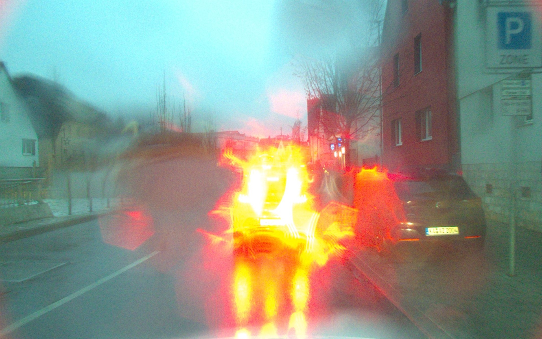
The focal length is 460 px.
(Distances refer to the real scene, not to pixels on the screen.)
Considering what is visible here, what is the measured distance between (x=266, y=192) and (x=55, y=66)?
18167 millimetres

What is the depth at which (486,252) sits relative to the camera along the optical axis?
714 centimetres

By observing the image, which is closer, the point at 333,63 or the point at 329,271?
the point at 329,271

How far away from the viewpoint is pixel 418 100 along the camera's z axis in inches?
707

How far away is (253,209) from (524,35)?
5.63 metres

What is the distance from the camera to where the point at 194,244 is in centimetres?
965

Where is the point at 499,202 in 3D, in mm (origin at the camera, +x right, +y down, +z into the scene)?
(5747, 861, 11682)

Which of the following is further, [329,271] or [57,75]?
[57,75]

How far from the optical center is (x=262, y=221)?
9280 millimetres

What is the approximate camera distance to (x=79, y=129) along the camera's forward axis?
5366cm

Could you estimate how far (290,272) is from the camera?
30.5 feet

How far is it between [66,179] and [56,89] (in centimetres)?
445

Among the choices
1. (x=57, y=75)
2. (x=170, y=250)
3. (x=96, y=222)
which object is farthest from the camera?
(x=57, y=75)

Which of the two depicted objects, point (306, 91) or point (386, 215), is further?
point (306, 91)

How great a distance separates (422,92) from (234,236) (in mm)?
11172

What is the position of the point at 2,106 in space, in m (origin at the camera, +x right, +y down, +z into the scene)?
(-20.81, -4.37, 34.75)

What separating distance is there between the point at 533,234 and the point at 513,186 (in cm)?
141

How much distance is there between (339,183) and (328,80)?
20.3 meters

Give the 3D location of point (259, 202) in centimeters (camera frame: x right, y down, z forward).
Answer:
(-33, 70, 945)

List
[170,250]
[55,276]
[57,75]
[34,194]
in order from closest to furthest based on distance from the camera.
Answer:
[55,276]
[170,250]
[34,194]
[57,75]

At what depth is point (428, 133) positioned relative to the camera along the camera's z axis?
17.6m

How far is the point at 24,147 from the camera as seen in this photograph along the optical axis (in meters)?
37.4

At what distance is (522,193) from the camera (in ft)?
34.5
